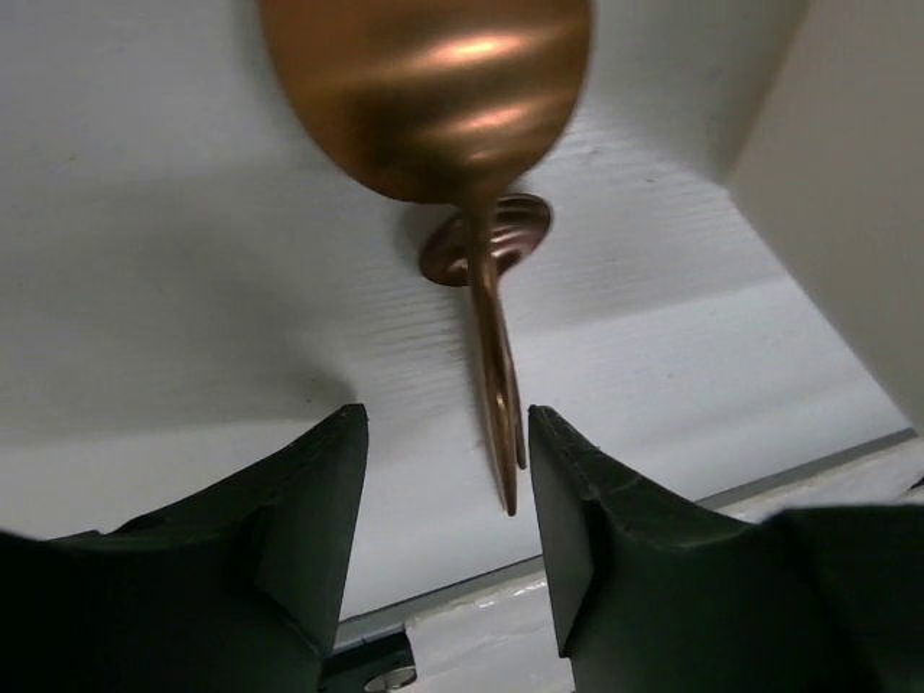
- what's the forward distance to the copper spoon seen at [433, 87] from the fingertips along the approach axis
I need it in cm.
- 0.5 cm.
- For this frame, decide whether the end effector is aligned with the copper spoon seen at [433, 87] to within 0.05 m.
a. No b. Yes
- a. No
